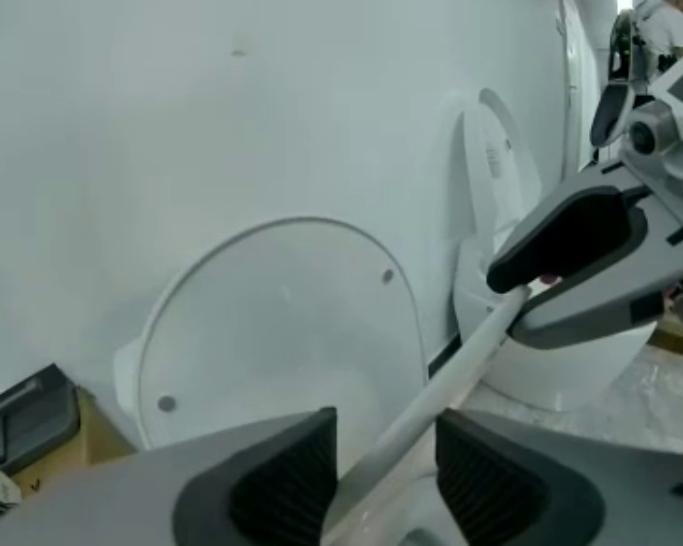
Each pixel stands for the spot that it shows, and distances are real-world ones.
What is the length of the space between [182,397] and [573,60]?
3481 millimetres

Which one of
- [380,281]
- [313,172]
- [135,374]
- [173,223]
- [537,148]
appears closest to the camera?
[135,374]

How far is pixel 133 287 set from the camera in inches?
14.59

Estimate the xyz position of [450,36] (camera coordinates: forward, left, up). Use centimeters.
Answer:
(65.3, -30.4, 71.5)

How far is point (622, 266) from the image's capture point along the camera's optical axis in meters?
0.09

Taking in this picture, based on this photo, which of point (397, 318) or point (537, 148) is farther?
point (537, 148)

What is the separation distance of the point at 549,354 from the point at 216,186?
0.91 m

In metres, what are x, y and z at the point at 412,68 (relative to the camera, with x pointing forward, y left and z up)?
(0.597, -0.165, 0.515)

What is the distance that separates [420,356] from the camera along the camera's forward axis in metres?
0.42

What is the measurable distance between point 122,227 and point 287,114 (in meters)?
0.31

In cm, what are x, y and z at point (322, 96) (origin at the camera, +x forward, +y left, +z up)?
(47.9, 4.2, 33.0)

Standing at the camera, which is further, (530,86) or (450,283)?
(530,86)

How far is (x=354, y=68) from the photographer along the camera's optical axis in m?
0.50

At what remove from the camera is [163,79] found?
1.055 feet

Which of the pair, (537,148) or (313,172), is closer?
(313,172)

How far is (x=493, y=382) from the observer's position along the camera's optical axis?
0.88 metres

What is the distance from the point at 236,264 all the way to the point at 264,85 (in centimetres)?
34.9

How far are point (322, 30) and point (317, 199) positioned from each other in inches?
12.90

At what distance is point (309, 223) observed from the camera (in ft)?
0.89

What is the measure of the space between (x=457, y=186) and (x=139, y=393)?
922 millimetres

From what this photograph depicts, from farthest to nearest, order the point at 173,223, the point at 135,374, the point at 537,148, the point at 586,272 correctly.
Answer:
the point at 537,148, the point at 173,223, the point at 135,374, the point at 586,272

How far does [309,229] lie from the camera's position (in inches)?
10.76

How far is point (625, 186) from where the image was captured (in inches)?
4.16
